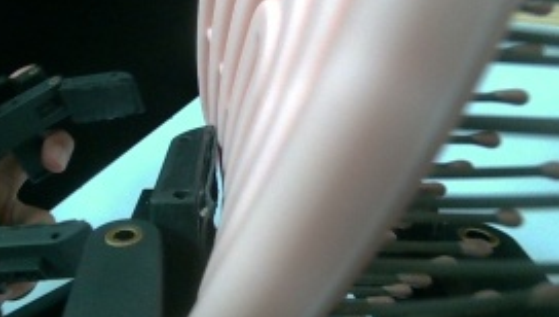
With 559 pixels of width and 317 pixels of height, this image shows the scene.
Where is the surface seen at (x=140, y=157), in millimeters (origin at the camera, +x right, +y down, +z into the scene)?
(-149, -1, 465)

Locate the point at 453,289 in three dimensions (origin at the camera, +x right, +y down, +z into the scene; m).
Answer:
(0.025, 0.019, 0.069)

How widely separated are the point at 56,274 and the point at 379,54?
148 millimetres

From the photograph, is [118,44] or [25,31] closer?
[25,31]

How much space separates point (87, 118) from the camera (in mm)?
228

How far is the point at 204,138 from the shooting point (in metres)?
0.10

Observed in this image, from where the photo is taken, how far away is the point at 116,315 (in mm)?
56

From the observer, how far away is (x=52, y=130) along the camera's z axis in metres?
0.22

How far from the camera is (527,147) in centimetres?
31.1

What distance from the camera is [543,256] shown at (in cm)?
25.7

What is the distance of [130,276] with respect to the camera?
0.205 ft

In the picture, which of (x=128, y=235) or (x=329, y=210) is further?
(x=128, y=235)

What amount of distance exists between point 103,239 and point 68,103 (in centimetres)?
17.7

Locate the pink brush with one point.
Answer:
(329, 101)

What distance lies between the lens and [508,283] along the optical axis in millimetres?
69

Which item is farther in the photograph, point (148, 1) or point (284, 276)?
point (148, 1)

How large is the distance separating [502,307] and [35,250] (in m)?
0.14

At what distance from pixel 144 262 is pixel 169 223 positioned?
1.1 cm
